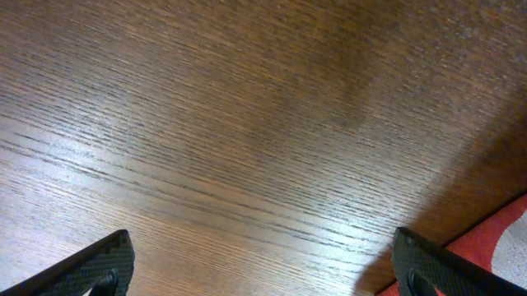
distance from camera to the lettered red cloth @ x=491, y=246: 12 cm
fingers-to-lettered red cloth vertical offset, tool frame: Down: 2 cm
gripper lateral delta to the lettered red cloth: Right: 11 cm
